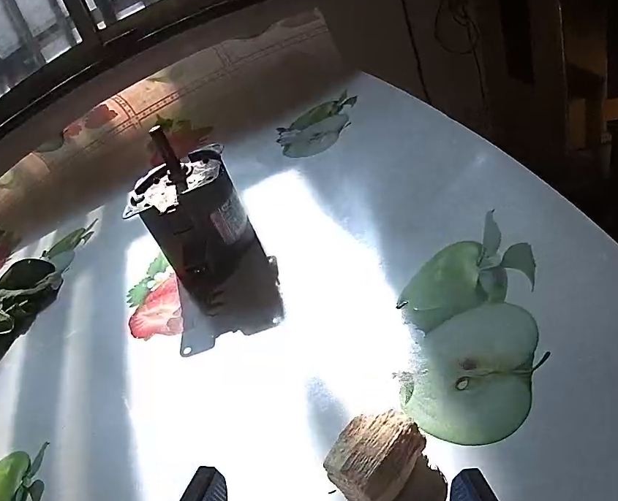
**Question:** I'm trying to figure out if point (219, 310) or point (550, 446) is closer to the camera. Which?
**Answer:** point (550, 446)

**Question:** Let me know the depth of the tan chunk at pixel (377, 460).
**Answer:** about 4.7 in

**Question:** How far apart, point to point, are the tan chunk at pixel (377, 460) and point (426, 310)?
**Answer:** about 3.2 in

